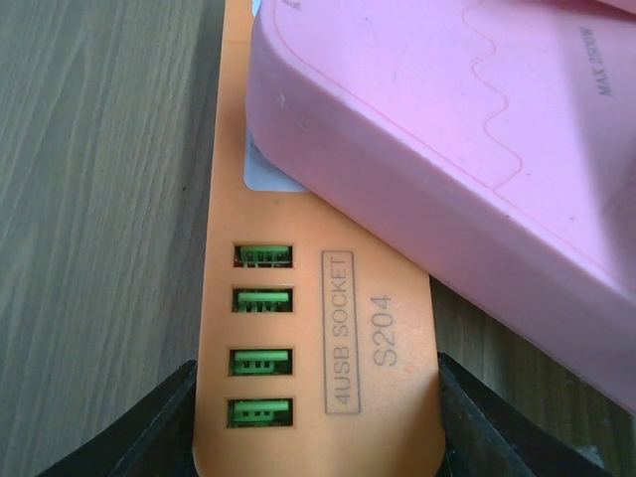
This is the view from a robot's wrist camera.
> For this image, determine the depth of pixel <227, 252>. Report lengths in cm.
8.6 centimetres from the camera.
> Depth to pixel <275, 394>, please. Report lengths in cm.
Depth: 8.0 centimetres.
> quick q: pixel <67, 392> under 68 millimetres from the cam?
No.
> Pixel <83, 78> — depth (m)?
Roughly 0.157 metres.
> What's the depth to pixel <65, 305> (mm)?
Estimated at 135 millimetres.
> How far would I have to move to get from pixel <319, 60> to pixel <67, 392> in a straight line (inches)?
5.2 inches or so.
